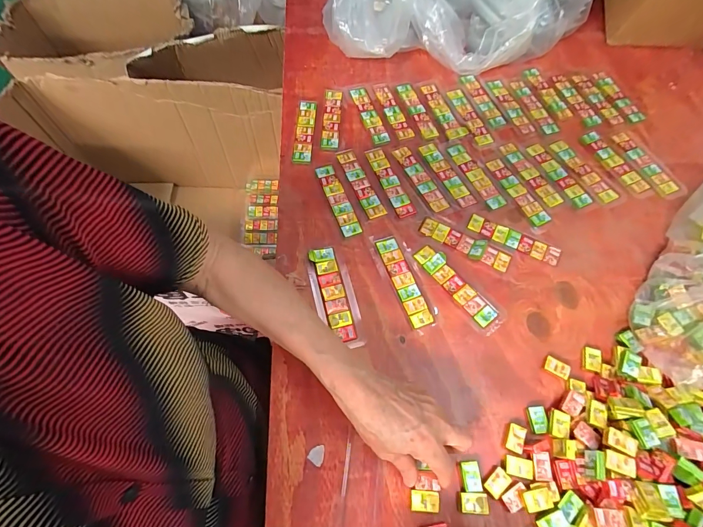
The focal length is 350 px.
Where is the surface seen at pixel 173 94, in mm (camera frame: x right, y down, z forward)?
(-352, -333, 692)

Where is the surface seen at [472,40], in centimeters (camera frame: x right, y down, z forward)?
(21.7, -39.9, 63.6)

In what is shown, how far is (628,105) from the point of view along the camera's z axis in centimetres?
58.9

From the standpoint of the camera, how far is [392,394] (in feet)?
1.031

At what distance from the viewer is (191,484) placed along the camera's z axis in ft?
0.930

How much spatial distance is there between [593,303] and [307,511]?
0.401m

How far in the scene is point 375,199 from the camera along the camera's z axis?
478 millimetres

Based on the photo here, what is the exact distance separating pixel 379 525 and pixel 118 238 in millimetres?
331

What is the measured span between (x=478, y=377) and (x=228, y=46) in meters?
1.064

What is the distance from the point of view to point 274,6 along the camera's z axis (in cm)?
131.4

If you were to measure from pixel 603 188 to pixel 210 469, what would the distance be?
599mm

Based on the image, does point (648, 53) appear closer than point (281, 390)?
No

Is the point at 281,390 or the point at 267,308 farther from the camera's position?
the point at 281,390

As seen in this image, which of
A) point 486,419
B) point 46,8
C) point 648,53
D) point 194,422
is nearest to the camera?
point 194,422

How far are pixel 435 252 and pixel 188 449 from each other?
1.101 ft

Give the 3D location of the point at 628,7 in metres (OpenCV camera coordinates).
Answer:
(0.474, -0.438, 0.614)

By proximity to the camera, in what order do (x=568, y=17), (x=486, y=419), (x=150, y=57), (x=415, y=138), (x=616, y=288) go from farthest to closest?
1. (x=150, y=57)
2. (x=568, y=17)
3. (x=415, y=138)
4. (x=616, y=288)
5. (x=486, y=419)

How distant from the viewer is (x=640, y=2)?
588mm

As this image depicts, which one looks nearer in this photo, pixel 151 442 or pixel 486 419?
pixel 151 442

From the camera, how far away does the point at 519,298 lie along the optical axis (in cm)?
43.0

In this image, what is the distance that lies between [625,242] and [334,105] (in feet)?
1.498

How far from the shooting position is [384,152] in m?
0.512

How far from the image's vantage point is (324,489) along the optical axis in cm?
33.1
